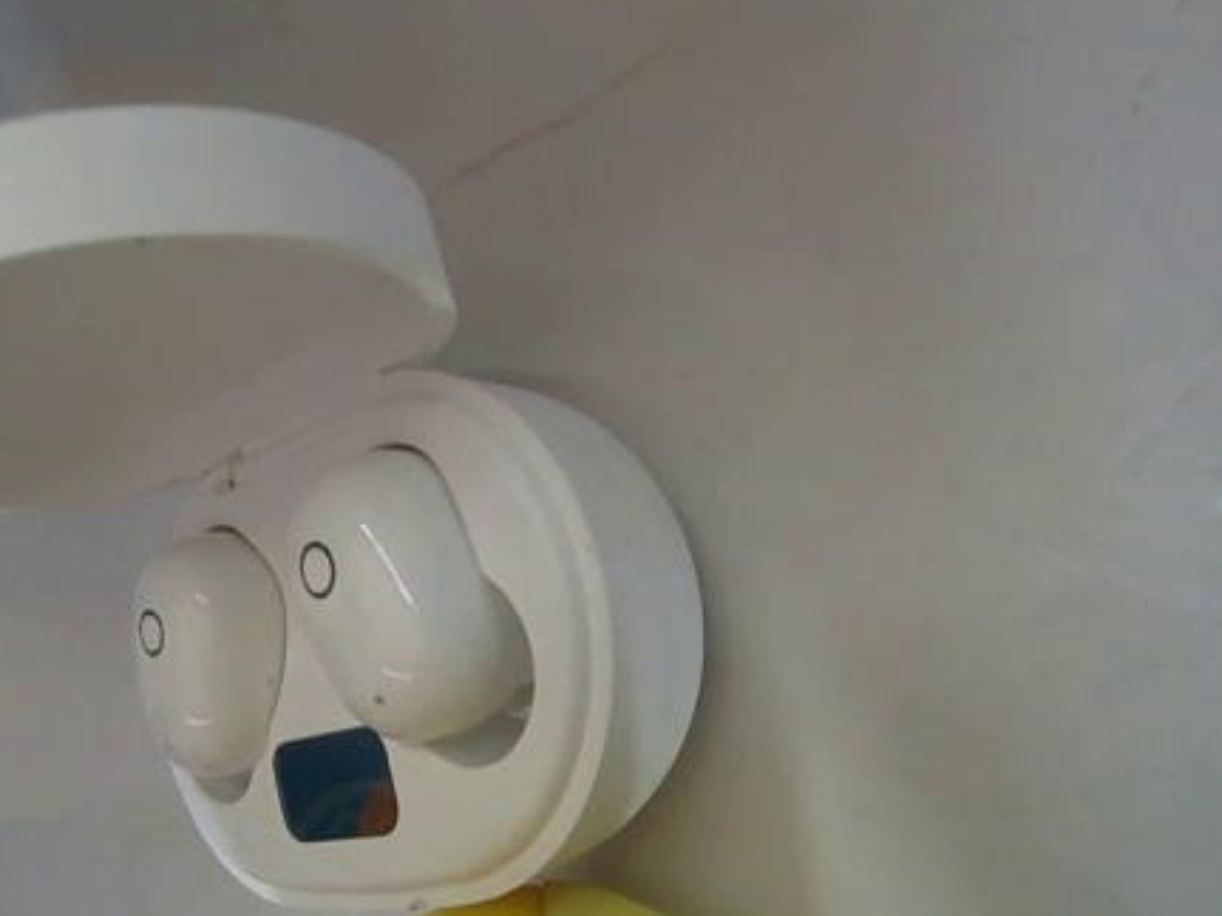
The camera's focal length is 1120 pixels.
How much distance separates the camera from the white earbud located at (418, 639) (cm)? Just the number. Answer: 7.5
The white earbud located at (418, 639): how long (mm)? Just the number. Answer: 21
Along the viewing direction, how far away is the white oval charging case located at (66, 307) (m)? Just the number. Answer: 0.065
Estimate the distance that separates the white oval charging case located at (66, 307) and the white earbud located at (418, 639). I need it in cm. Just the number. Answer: 3.0
